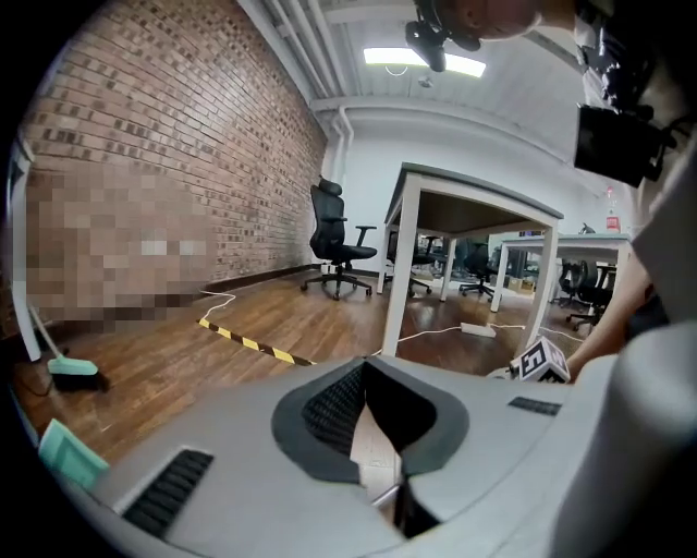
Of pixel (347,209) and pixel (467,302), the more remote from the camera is pixel (347,209).
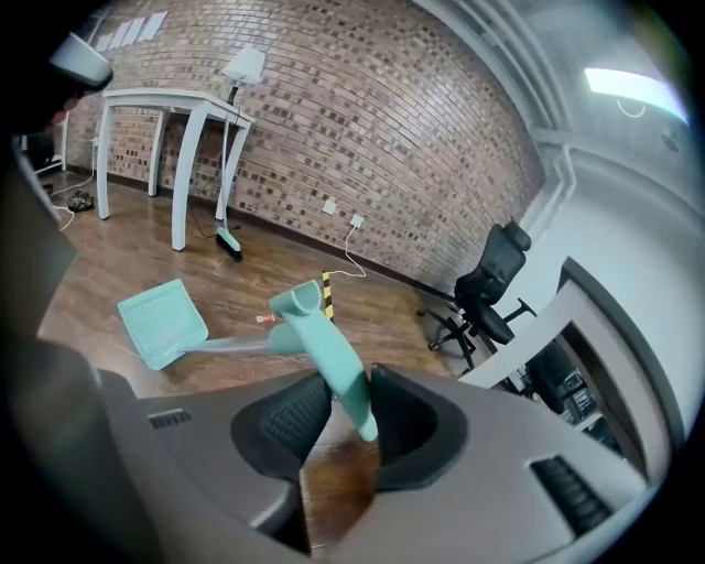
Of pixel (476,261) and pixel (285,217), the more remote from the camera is pixel (476,261).
